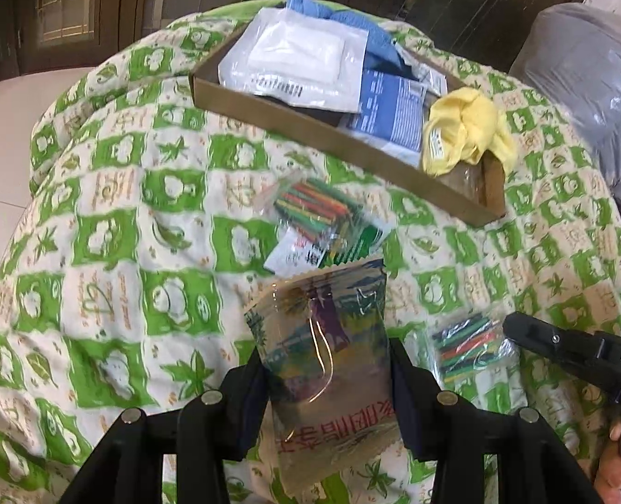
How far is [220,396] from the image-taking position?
2.97 inches

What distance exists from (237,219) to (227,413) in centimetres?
12.5

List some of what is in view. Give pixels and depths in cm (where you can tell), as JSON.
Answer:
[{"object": "yellow cloth", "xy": [467, 128], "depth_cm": 23.9}, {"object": "printed clear packet", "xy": [328, 374]}, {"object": "green sachet", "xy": [333, 248], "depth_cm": 18.3}, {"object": "white pouch", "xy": [296, 59], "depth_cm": 19.9}, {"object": "blue cloth", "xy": [333, 17]}, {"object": "blue-and-white packet", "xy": [389, 110], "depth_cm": 22.8}]

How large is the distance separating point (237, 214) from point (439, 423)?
6.14 inches

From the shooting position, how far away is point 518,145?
0.908 feet

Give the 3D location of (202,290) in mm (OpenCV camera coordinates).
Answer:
(-58, 20, 145)

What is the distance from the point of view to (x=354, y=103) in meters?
0.20

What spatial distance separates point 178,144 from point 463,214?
0.25 m

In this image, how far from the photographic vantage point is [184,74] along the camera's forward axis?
0.21 metres

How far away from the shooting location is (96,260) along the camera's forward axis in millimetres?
125

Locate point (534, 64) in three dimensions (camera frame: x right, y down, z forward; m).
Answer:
(0.427, -0.384, 0.337)

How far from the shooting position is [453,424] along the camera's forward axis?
5.9 centimetres

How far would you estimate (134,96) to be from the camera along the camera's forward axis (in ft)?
0.64

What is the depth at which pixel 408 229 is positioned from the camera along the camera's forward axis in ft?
0.72

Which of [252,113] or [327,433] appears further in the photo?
[252,113]

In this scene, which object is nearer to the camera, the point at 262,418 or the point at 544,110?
the point at 262,418

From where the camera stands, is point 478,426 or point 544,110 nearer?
point 478,426

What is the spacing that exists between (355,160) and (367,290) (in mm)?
156
